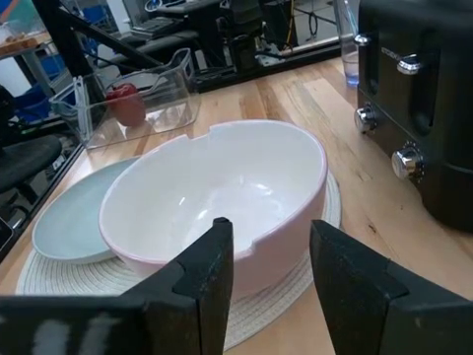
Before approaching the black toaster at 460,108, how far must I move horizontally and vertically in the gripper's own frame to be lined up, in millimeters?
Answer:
Move the gripper 139 millimeters right and 24 millimeters up.
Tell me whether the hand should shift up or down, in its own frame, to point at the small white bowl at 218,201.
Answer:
It's down in the gripper's frame.
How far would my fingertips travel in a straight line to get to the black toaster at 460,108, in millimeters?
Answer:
About 190 millimeters straight-line.
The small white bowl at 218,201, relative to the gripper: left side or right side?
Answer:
Going by the photo, left.
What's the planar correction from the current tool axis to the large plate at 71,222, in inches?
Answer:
To center the large plate at 71,222 on the tool axis, the gripper moves 9.0 inches left and 5.6 inches down.
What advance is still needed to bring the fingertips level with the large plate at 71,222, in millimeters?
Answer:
The large plate at 71,222: 278 millimeters.
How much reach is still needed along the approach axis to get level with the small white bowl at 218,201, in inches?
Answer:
Approximately 8.7 inches.
